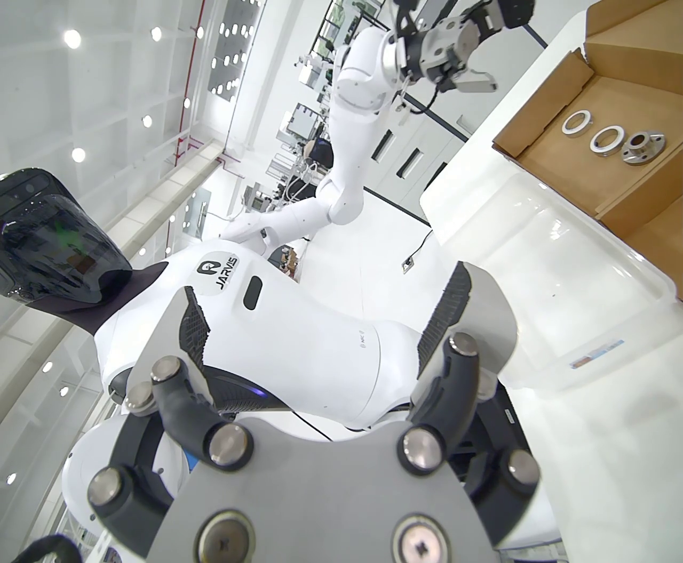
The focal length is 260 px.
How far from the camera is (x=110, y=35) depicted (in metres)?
2.796

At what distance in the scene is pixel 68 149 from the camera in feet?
9.631

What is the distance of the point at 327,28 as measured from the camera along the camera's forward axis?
3.743 m

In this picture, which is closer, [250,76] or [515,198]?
[515,198]

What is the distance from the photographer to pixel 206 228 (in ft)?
17.336

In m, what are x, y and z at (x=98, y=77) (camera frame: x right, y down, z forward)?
(-2.800, -2.416, 2.903)

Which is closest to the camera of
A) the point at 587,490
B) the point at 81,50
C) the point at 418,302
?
the point at 587,490

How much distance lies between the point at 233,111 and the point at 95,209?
8.754 ft

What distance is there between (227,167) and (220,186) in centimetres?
39.7

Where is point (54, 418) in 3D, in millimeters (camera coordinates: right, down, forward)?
(-3990, 2119, 3483)

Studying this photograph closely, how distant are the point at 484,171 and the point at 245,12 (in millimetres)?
5253

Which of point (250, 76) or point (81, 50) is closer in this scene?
point (81, 50)

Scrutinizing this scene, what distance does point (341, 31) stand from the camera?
12.260 feet

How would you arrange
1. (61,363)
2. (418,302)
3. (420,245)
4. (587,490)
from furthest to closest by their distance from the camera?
(61,363), (420,245), (418,302), (587,490)

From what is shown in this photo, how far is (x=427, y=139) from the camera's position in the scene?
2.958 feet

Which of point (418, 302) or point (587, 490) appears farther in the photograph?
point (418, 302)

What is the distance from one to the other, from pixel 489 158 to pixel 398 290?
1.476m

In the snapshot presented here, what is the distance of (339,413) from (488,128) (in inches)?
31.99

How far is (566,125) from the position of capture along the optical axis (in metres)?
0.452

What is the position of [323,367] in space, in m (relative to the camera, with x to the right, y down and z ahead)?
(-0.009, 0.159, 0.433)

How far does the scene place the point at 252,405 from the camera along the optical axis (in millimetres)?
390

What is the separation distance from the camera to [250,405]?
1.271 feet

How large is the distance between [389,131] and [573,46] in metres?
0.515
